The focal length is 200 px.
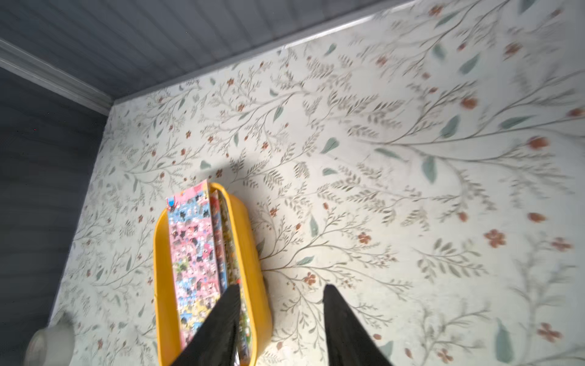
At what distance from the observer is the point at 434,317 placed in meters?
0.221

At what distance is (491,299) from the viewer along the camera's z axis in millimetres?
206

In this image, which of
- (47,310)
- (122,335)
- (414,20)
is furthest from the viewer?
(47,310)

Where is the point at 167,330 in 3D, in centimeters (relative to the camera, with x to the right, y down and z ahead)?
(-16.7, 20.2, 29.4)

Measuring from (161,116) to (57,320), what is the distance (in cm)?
53.8

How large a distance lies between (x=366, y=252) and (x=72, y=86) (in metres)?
0.903

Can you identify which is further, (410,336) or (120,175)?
(120,175)

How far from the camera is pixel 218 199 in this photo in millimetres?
304

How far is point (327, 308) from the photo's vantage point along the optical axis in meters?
0.089

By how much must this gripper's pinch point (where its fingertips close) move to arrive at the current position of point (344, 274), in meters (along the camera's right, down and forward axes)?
(0.079, 0.064, 0.172)

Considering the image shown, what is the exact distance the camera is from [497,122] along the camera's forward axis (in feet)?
0.775

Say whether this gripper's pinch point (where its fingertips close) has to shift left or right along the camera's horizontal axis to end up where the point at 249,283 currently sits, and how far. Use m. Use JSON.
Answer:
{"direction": "left", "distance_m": 0.043}

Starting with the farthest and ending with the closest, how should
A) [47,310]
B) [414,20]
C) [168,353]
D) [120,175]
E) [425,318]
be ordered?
[47,310]
[120,175]
[414,20]
[168,353]
[425,318]

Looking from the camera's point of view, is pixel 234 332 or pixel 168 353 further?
pixel 168 353

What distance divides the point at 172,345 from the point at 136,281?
199mm

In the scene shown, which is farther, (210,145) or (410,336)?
(210,145)

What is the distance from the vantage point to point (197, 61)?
1.683 ft

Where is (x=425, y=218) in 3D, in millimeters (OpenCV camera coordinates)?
(169, 43, 244)

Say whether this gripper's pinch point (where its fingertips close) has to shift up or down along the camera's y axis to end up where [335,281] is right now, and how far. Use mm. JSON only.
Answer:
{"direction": "down", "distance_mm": 74}

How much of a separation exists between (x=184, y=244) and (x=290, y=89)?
300 millimetres

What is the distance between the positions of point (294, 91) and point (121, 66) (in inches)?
20.26

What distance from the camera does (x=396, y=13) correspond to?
1.049 feet

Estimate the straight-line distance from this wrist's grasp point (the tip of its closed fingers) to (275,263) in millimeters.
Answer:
224

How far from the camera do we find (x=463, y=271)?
21.9 centimetres

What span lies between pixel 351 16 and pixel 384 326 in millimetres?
445

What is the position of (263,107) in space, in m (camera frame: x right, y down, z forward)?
(-0.038, -0.128, 0.390)

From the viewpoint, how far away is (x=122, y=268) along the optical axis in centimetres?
45.1
